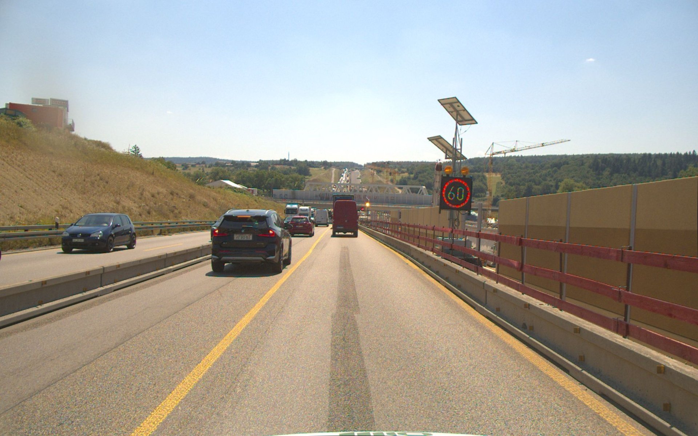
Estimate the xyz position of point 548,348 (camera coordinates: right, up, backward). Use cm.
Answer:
(217, -143, -657)

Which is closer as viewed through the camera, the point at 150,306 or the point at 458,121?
the point at 150,306

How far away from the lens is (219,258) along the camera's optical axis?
46.6 ft

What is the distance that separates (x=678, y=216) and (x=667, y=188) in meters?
0.88

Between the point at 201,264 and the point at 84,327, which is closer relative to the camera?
the point at 84,327

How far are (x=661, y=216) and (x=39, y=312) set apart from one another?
580 inches

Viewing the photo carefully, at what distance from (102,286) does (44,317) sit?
2411 mm

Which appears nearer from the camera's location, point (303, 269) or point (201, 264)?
point (303, 269)

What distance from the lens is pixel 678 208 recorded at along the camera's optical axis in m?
14.9

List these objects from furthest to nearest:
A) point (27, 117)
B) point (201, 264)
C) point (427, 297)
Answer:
point (27, 117)
point (201, 264)
point (427, 297)

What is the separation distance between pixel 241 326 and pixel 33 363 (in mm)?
2680

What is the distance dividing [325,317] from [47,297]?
4238mm

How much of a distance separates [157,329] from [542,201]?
67.4ft

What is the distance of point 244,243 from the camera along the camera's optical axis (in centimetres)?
1438

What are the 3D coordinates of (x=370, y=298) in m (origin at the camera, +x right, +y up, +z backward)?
(0.29, -1.49, -10.88)

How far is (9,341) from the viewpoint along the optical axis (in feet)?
22.8

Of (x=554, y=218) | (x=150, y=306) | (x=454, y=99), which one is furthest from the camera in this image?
(x=454, y=99)

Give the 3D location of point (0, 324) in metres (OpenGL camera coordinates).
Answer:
(-4.57, -1.35, -7.57)

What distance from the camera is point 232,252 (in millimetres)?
14240

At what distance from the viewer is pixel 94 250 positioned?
23.7 metres

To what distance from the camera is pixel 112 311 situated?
29.5 ft

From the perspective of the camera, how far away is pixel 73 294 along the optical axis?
978cm

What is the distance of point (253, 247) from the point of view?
14.4 m
